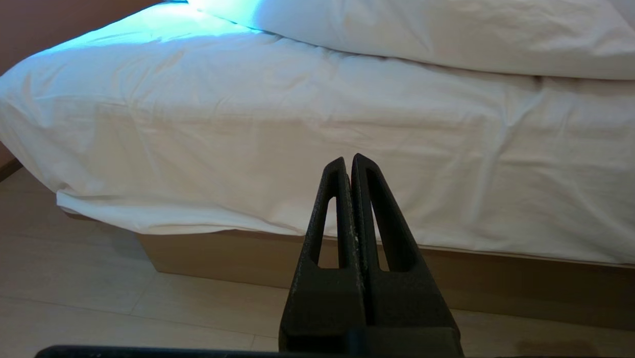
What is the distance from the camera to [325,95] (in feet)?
1.630

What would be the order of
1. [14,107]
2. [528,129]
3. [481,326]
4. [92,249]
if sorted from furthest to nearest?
[92,249] > [481,326] > [14,107] > [528,129]

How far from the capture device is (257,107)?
50.8cm

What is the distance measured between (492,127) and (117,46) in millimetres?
711

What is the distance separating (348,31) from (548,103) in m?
0.300

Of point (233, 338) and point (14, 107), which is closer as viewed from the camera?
point (14, 107)

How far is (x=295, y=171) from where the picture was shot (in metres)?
0.542

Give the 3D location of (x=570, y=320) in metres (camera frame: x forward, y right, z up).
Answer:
(0.739, 0.570, -0.318)

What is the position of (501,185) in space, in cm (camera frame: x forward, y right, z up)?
(47.9, 26.4, -1.0)

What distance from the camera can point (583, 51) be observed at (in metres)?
0.382

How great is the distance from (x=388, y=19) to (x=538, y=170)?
296 millimetres

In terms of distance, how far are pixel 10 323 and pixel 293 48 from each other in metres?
0.990

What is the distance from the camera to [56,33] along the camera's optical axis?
1.518m

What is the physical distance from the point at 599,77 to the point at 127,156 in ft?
2.349

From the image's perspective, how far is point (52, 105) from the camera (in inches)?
23.46

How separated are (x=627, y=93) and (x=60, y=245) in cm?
138.6

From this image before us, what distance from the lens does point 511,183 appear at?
1.554 feet

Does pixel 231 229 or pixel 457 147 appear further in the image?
pixel 231 229

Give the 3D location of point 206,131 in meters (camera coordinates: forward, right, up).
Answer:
(0.536, -0.177, 0.076)

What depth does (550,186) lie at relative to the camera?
0.463m

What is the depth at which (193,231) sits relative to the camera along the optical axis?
629 millimetres

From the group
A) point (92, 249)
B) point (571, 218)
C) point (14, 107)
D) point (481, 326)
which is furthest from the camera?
point (92, 249)

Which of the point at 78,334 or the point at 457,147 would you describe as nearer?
the point at 457,147
